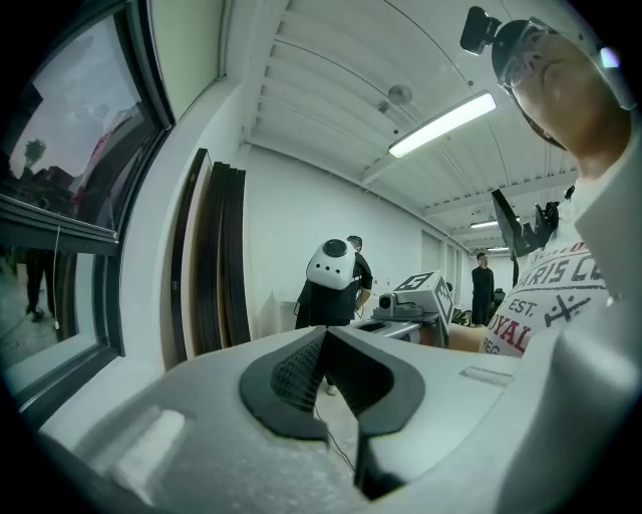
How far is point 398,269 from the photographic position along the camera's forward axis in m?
3.121

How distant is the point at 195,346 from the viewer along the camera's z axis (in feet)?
2.416

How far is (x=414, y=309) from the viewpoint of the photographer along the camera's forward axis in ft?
0.488

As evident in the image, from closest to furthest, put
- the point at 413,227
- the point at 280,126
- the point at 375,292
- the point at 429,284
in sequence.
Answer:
the point at 429,284 → the point at 280,126 → the point at 375,292 → the point at 413,227

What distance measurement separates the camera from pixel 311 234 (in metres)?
2.256

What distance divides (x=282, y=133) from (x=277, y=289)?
223.0 cm

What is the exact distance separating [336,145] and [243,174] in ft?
5.401

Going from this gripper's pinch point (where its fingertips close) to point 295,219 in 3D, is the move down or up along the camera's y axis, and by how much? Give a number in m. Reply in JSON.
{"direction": "up", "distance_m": 0.585}

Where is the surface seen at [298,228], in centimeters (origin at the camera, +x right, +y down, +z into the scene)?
(-36.0, -39.9, 217.4)

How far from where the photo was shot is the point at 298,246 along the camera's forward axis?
215.4cm

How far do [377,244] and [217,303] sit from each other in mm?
2731

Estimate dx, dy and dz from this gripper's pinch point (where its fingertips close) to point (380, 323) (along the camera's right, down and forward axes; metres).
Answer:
(0.062, 0.029, 0.058)

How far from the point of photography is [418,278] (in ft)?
0.625

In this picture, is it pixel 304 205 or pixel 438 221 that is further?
pixel 438 221

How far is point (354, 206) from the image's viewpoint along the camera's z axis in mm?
2668

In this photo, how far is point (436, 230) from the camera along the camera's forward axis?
422.3 cm

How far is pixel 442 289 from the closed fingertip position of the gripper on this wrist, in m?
0.148

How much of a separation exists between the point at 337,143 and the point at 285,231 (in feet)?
4.969

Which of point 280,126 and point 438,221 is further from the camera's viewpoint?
point 438,221

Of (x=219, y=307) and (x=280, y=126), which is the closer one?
(x=219, y=307)

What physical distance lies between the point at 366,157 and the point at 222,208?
2.227 meters

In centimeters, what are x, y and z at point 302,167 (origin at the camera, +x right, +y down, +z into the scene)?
(-33.5, -143.9, 224.6)

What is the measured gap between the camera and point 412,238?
347.8 cm

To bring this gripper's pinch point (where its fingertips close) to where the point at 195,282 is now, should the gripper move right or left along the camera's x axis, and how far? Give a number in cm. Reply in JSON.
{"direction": "left", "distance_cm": 83.8}

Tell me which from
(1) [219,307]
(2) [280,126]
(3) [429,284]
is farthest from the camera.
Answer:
(2) [280,126]

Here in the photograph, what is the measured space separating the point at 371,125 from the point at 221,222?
6.638 feet

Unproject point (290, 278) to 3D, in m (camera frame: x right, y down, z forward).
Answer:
(-0.455, 0.320, 2.067)
